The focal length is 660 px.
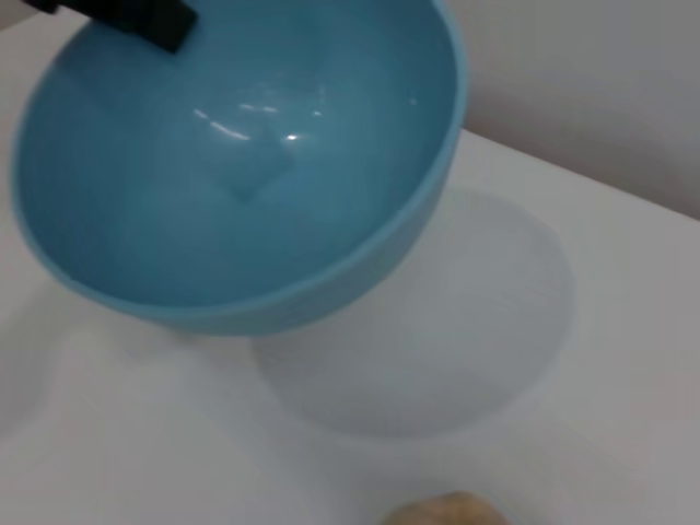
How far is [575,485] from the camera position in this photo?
0.852 feet

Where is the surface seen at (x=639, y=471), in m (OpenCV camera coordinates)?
(0.110, 0.081, 0.260)

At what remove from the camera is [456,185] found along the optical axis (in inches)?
15.42

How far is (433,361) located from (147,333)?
0.483 feet

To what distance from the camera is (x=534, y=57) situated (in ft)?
1.272

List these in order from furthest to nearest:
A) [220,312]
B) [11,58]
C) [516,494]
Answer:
[11,58]
[516,494]
[220,312]

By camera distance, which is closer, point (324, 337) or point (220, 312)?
point (220, 312)

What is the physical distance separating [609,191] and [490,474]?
7.27 inches

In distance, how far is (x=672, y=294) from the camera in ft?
1.043

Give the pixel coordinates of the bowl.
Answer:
[242, 164]

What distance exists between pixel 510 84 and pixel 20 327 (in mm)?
315

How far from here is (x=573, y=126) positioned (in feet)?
1.310

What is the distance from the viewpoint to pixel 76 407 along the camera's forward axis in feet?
1.030

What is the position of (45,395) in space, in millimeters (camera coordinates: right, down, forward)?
(-150, 63, 321)

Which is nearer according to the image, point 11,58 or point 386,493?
point 386,493

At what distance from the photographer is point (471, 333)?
0.316 metres

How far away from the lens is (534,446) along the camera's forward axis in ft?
0.893

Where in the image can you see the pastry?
(447,512)
